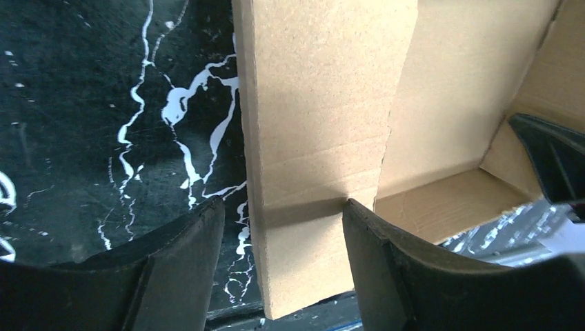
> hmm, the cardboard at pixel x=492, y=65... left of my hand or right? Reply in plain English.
Should be right.
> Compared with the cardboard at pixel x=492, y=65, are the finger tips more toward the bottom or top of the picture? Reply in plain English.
The finger tips are closer to the bottom edge than the cardboard at pixel x=492, y=65.
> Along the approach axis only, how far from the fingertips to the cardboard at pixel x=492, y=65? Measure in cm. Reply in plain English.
The cardboard at pixel x=492, y=65: 13.1 centimetres.
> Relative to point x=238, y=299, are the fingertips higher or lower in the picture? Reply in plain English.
In the picture, the fingertips appear higher than point x=238, y=299.
